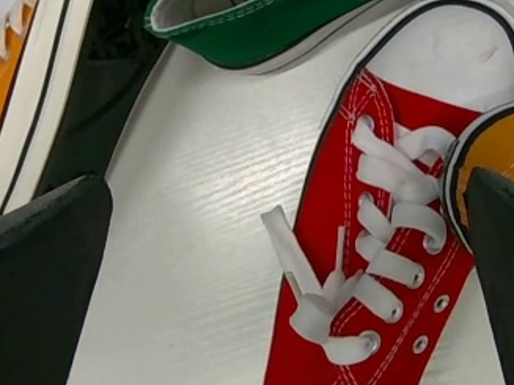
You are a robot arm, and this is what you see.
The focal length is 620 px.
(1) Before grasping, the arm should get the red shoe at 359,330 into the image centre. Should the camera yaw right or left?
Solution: right
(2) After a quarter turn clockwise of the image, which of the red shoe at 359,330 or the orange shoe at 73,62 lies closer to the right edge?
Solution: the orange shoe
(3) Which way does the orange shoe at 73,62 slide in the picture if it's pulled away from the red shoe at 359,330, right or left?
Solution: left
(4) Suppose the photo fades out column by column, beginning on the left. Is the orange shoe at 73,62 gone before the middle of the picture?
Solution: yes
